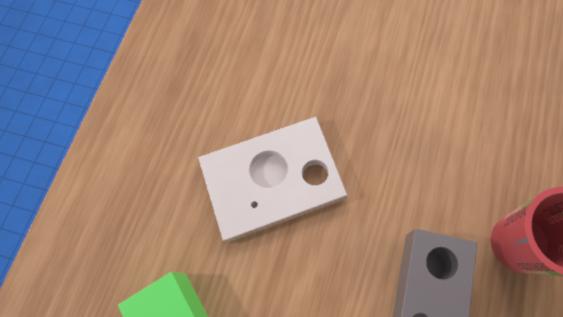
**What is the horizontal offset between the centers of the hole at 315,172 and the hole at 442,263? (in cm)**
10

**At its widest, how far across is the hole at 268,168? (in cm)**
3

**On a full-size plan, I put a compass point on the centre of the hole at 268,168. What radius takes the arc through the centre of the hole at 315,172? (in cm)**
3

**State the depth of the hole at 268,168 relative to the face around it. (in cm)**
1

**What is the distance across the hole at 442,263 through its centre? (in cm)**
2

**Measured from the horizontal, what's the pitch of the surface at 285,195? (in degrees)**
0

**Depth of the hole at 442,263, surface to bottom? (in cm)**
3

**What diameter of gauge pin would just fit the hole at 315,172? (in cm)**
2

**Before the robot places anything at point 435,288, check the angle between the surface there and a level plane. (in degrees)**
0

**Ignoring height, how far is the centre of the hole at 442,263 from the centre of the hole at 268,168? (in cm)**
13

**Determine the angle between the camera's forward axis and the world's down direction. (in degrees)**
19

